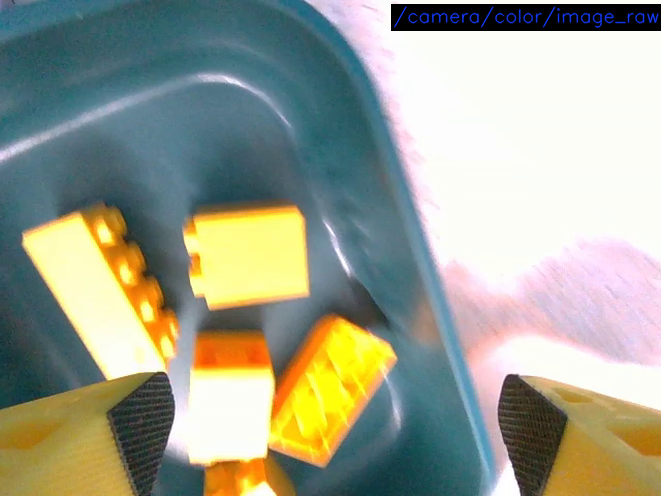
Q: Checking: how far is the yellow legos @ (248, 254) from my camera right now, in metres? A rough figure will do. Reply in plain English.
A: That's 0.15 m.
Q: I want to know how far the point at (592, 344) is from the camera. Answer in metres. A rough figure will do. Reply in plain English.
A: It's about 0.25 m away.
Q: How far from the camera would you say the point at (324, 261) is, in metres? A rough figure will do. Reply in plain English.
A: Roughly 0.19 m.
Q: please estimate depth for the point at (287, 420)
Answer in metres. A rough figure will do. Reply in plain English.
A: The camera is 0.18 m from the point at (287, 420).
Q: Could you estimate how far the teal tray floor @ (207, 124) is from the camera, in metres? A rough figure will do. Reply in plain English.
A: The teal tray floor @ (207, 124) sits about 0.16 m away.
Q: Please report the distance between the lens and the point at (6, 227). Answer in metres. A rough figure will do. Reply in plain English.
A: Its depth is about 0.15 m.
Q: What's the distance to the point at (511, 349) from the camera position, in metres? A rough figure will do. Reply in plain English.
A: It's roughly 0.24 m from the lens.
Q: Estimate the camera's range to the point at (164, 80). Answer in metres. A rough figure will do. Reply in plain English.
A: It's 0.15 m away.
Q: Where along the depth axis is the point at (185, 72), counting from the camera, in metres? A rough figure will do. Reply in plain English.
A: Looks like 0.15 m.
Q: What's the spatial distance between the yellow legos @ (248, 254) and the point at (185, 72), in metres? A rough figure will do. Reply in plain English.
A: Looks like 0.08 m.
